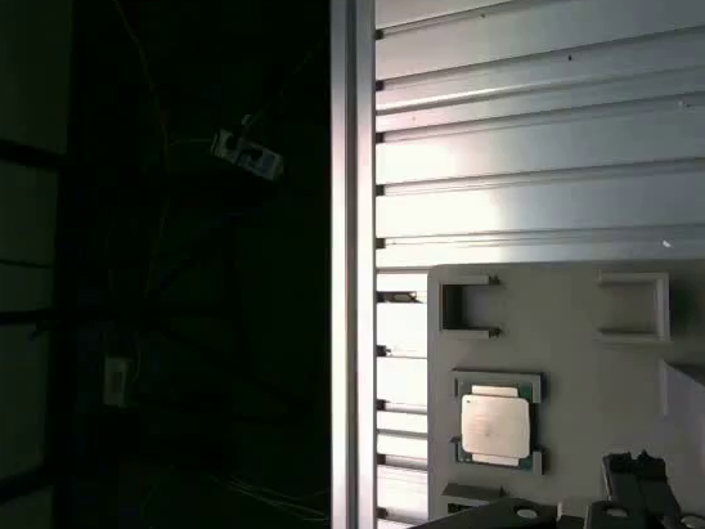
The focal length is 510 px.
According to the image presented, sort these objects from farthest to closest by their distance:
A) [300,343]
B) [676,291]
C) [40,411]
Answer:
[40,411], [300,343], [676,291]

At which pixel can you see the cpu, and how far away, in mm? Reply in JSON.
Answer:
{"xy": [495, 425], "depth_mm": 297}

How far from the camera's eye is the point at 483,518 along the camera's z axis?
0.10 m

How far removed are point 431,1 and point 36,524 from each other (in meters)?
1.78

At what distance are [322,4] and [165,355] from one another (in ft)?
3.27

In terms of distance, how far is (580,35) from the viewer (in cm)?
31.3

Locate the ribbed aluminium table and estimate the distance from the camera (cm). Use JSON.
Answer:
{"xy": [564, 128], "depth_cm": 31.3}

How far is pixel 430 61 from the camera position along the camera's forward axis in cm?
34.2

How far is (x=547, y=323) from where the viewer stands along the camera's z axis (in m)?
0.30

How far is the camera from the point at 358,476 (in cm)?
34.0

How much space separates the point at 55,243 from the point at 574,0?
159.1 centimetres

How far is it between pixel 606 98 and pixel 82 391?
1.55 m

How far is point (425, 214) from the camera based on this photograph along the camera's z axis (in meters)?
0.34

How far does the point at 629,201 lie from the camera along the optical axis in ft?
0.98

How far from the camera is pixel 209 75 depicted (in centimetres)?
136.9

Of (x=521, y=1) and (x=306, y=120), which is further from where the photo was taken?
(x=306, y=120)

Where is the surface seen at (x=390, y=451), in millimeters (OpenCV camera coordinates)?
(25, 125, 339)

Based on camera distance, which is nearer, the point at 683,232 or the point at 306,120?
the point at 683,232

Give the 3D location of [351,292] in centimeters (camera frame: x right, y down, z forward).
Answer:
(-0.1, 1.9, 34.8)
